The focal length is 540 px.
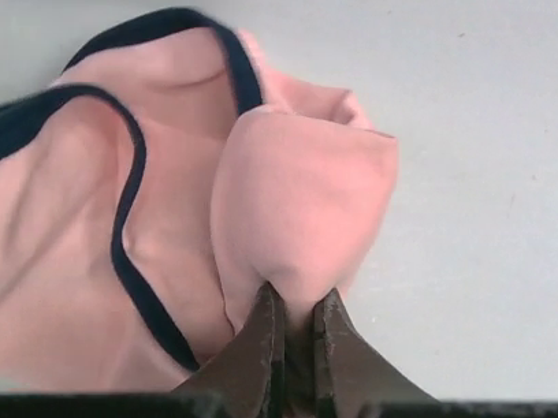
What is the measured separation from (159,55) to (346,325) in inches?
3.83

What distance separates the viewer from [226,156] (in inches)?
5.57

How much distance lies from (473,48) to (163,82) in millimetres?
98

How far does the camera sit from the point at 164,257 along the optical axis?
0.510ft

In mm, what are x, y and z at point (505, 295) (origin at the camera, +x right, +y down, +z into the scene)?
(71, 27, 162)

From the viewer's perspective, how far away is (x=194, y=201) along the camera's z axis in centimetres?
15.7

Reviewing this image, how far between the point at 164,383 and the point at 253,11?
116 millimetres

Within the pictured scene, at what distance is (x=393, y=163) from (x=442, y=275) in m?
0.044

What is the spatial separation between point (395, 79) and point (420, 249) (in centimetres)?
5.4

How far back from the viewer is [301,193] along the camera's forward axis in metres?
0.132

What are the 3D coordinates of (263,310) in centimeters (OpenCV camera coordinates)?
(-0.4, 2.3, 12.2)

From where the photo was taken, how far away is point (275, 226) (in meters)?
0.131

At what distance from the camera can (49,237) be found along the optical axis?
0.156m

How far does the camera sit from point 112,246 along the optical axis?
156mm

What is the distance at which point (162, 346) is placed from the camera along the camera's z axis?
15.1cm

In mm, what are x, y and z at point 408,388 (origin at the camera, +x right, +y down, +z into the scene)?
(20, 28, 80)

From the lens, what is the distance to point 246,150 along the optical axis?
0.442ft
